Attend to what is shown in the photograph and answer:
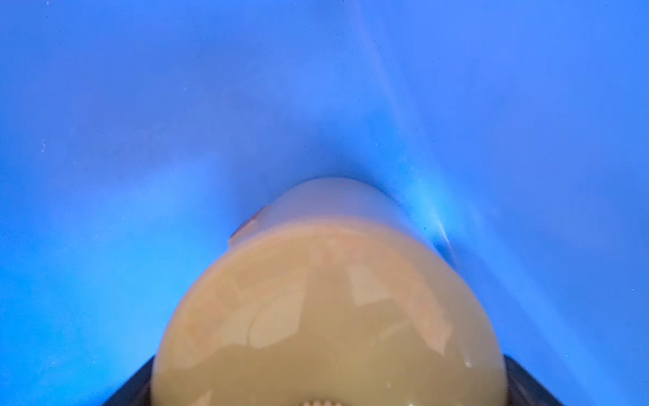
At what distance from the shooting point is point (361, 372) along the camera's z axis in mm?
67

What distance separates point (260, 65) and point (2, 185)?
0.13 meters

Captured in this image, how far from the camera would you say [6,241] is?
0.562 feet

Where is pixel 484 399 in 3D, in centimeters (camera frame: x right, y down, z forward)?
(3.1, 3.5, 7.4)

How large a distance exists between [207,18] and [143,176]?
72 millimetres

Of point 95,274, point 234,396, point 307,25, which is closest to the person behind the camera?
point 234,396

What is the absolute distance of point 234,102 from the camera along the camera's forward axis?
6.18 inches

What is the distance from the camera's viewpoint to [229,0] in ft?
0.49

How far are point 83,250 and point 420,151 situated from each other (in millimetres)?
158

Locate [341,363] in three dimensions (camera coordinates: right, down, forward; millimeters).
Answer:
(3, 26, 67)

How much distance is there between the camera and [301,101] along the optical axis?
0.512 ft

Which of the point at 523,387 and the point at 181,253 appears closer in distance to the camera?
the point at 523,387

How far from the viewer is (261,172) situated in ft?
0.53

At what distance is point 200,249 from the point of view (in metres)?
0.17

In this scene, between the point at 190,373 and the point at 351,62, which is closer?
the point at 190,373

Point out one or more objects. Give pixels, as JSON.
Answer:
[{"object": "tea canister", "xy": [312, 289]}]

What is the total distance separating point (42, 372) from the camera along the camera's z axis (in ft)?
0.60

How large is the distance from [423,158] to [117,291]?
151 millimetres
